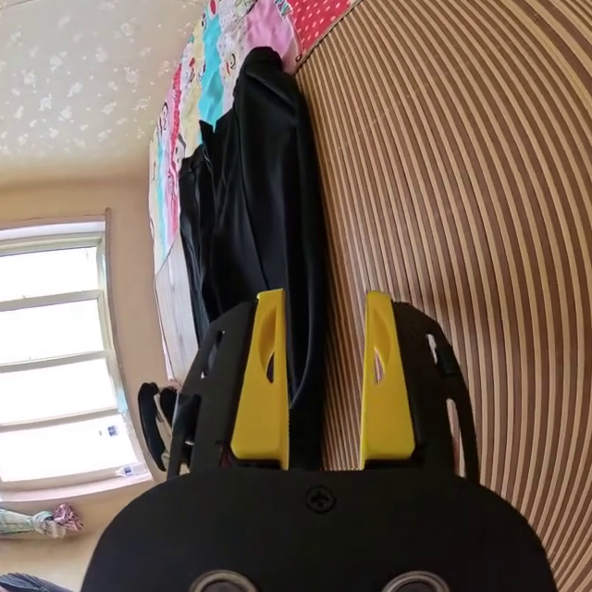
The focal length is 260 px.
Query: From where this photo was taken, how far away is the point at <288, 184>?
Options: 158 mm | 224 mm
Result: 224 mm
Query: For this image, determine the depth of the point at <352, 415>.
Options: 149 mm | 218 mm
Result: 218 mm
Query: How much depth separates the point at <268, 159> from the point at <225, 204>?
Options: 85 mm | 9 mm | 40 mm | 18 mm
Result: 85 mm
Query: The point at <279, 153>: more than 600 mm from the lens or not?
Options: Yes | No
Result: No
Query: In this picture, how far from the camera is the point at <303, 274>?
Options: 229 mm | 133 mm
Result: 229 mm
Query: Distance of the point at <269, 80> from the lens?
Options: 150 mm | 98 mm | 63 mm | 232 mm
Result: 232 mm
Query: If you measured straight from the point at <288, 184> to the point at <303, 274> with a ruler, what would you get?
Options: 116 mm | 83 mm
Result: 83 mm
